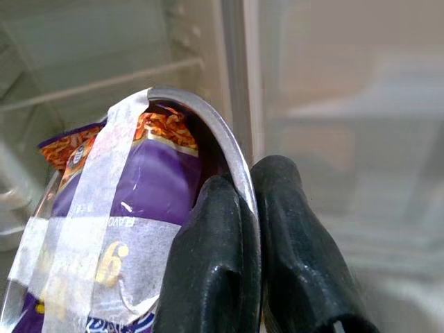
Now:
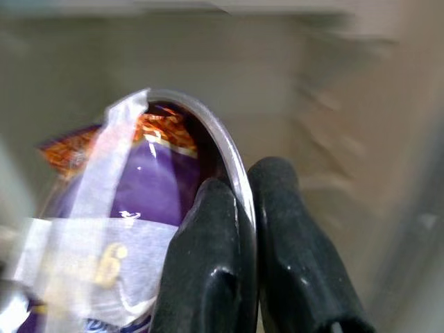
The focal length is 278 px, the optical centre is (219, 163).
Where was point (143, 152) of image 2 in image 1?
moved
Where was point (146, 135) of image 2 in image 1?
moved
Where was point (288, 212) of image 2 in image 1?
on the gripper
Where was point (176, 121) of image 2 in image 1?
moved
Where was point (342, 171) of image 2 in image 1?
[203, 55]
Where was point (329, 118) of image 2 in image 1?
[190, 24]
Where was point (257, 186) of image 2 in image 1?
on the gripper
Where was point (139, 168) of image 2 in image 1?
moved
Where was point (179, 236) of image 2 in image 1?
on the gripper
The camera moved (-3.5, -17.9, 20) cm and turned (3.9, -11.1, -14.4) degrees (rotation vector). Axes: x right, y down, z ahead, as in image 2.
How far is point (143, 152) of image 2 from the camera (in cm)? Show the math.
Same point in image 1: it moved, so can't triangulate
Depth ≈ 11.8 cm
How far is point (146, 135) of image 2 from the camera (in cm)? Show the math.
Same point in image 1: it moved, so can't triangulate
Depth ≈ 12.1 cm
